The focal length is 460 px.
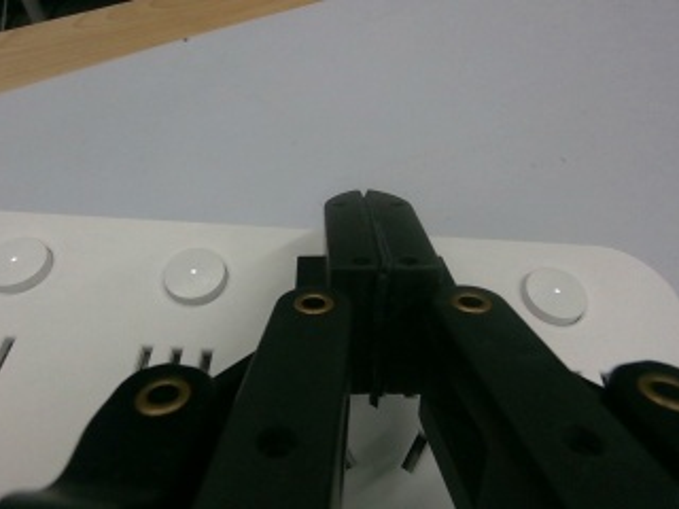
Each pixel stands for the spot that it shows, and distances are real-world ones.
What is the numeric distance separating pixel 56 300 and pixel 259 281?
4.6 centimetres

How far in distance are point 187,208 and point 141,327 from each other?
75 millimetres

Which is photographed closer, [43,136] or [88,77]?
[43,136]

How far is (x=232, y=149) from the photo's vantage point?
0.186m

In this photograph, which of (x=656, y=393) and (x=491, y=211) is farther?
(x=491, y=211)

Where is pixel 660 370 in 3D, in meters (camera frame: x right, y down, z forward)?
(0.044, 0.016, 0.064)

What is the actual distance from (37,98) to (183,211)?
9.6cm

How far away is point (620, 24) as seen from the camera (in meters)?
0.267

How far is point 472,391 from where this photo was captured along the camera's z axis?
6.3 centimetres

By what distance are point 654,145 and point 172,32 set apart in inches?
10.29

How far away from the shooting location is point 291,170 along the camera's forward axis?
18.1cm

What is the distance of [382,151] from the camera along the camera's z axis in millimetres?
190

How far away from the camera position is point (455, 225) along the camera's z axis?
0.168m

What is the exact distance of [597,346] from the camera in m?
0.105

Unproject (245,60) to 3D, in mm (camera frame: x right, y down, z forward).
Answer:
(-47, -96, 226)

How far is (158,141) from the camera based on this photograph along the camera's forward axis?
18.6 centimetres

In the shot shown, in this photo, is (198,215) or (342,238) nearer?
(342,238)

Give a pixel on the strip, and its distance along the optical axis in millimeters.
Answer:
(81,319), 100 millimeters
